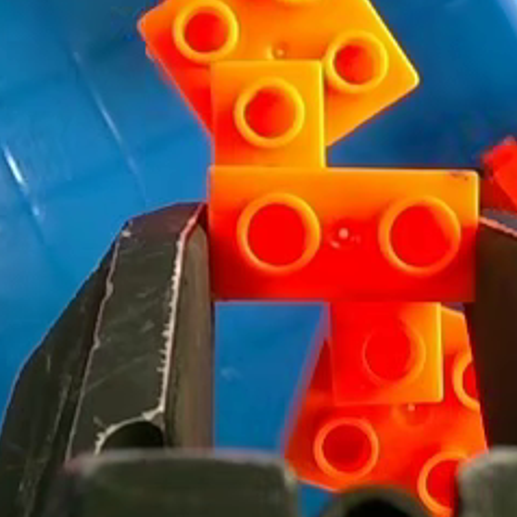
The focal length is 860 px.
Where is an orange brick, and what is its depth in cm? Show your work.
Pixel: (300, 235)
Opposite edges: (341, 298), (343, 168)
Size in pixels = √((343 − 341)² + (298 − 168)²) = 130 px
True size ≈ 1.6 cm
Distance = focal length × true size ÷ size in pixels = 860 × 1.6 ÷ 130 = 10.6 cm
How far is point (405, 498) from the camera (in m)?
0.062
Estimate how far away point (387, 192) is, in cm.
10.3
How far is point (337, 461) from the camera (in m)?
0.121
